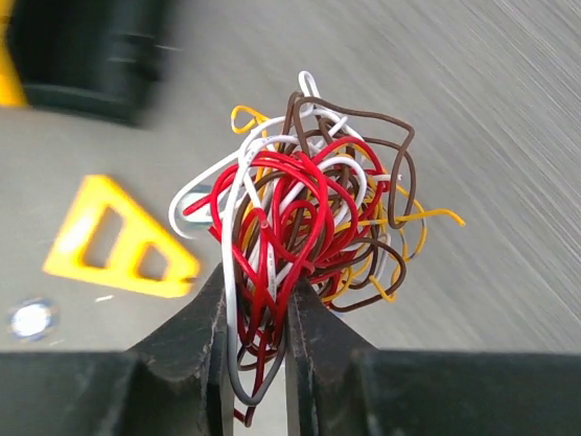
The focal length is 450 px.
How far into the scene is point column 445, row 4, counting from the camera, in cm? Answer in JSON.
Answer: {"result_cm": 39.8}
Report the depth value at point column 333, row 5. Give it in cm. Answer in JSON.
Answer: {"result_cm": 40.9}
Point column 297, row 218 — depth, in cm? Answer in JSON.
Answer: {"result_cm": 13.5}
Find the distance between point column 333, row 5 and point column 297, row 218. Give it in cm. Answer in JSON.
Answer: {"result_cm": 33.6}
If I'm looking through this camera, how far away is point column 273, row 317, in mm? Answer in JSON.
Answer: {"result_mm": 120}
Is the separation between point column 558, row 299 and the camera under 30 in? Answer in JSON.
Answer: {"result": true}
